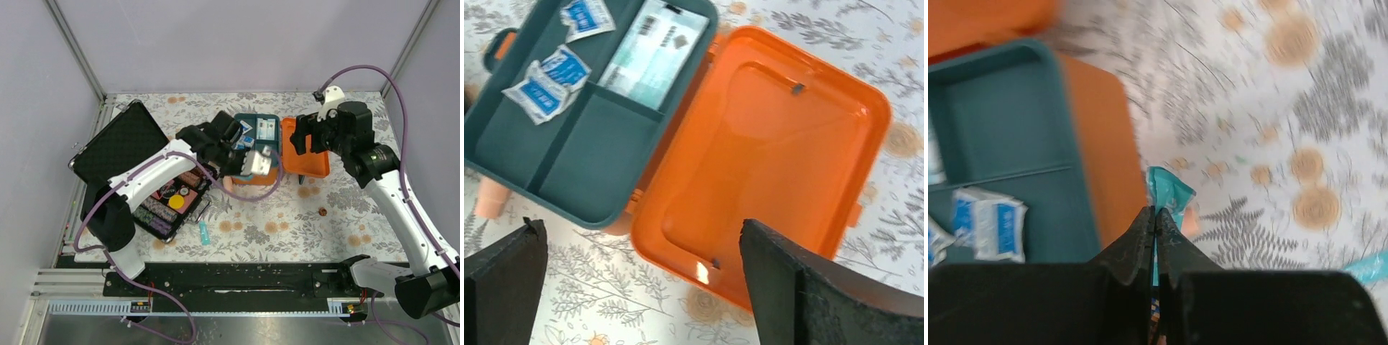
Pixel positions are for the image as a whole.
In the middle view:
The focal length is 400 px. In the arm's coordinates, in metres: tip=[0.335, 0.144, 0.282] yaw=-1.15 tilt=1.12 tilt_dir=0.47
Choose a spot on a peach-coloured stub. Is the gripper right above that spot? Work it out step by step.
Peach-coloured stub: at (490, 200)
Where the gripper would land: (669, 254)
Gap right in the image ≈ -0.195 m
Gap up in the image ≈ 0.063 m
Image right, in the arm's axes = (cos(yaw), sin(yaw)) = (cos(-1.15), sin(-1.15)) = (0.408, -0.913)
Image up, in the arm's axes = (-sin(yaw), cos(yaw)) = (0.913, 0.408)
Move = gap right × image right + gap up × image up = -0.195 × (0.408, -0.913) + 0.063 × (0.913, 0.408) = (-0.022, 0.204) m
Target = tip + move = (0.335, 0.144) + (-0.022, 0.204) = (0.313, 0.348) m
Length of the move = √((-0.022)² + 0.204²) = 0.205 m
Lined up (within 0.02 m)? 0.205 ≥ 0.02, so no
